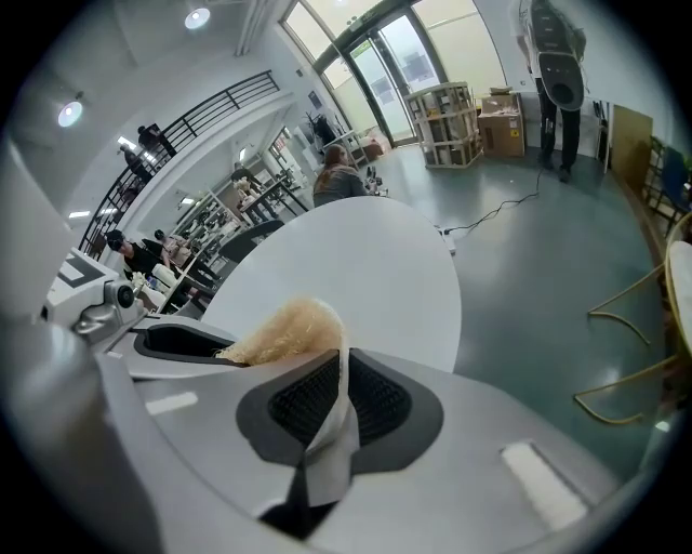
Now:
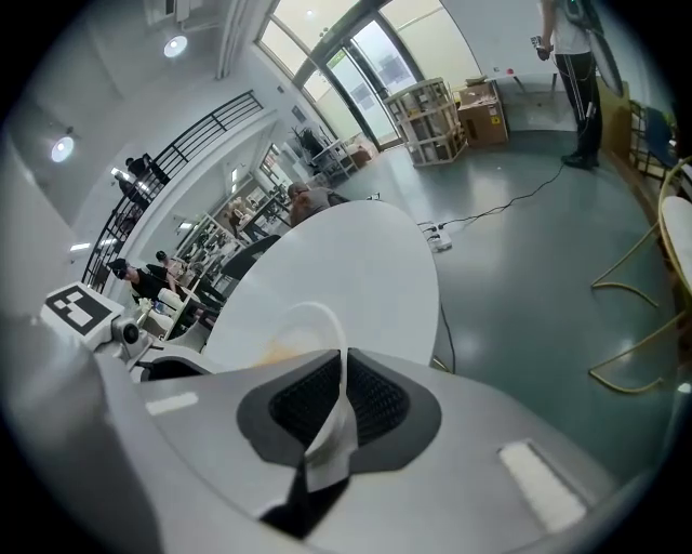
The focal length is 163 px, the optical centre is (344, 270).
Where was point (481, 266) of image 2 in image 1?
[482, 278]
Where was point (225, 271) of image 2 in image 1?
[223, 251]
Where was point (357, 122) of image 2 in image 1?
[373, 115]
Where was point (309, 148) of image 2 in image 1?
[321, 135]
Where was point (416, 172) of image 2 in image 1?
[427, 173]
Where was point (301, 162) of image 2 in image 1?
[311, 149]
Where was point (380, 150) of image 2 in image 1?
[393, 146]
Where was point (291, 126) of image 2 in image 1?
[305, 110]
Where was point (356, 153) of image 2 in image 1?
[368, 146]
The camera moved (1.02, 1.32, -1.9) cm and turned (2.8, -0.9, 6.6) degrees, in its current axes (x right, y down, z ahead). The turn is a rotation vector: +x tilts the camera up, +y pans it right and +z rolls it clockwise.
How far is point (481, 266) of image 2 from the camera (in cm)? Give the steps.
Same point in image 1: (482, 278)
Lens distortion: too large to triangulate
Depth by eye ~ 70.1 cm
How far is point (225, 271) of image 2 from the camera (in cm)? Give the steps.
Same point in image 1: (223, 251)
Lens distortion: too large to triangulate
Depth by eye ~ 104.2 cm
